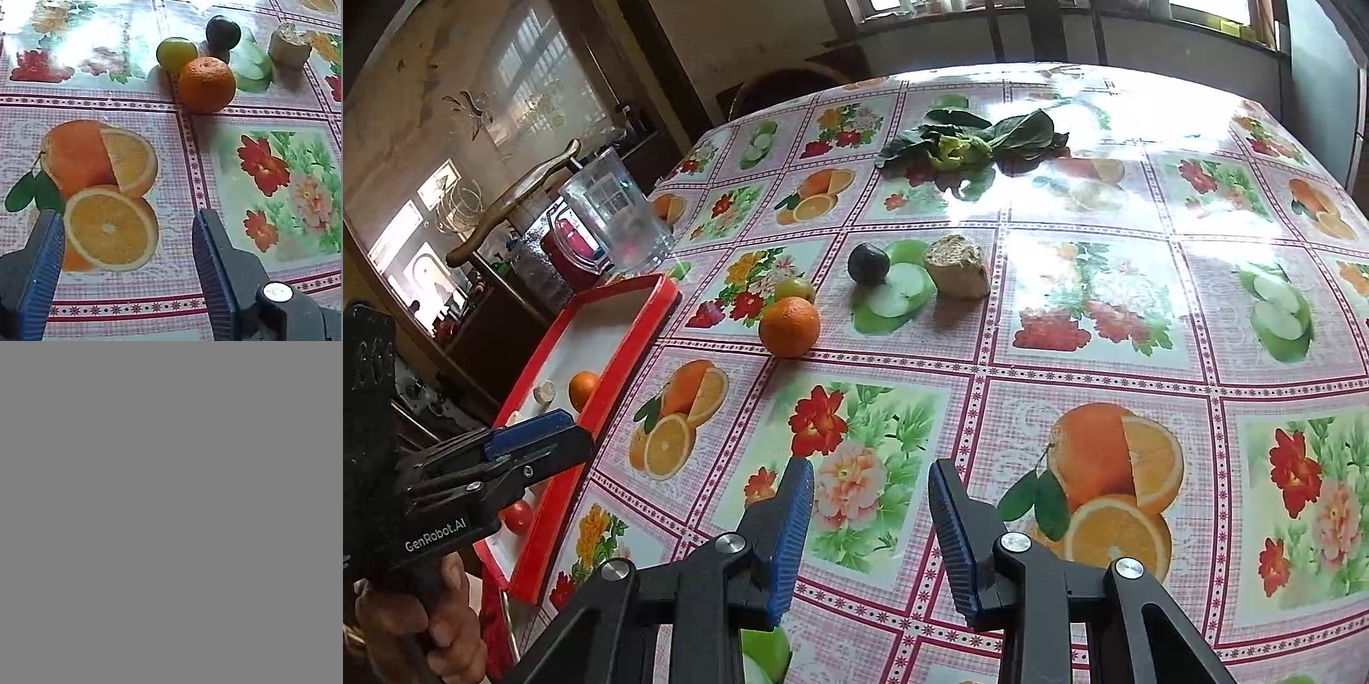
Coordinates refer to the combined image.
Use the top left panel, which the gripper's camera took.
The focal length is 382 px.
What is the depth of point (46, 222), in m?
0.112
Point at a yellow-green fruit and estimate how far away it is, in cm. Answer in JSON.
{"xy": [176, 53], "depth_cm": 24.7}
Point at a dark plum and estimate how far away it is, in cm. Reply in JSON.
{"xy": [222, 32], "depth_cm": 27.4}
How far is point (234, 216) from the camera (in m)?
0.202
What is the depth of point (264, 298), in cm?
7.4
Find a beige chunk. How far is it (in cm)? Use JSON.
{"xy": [290, 45], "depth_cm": 27.2}
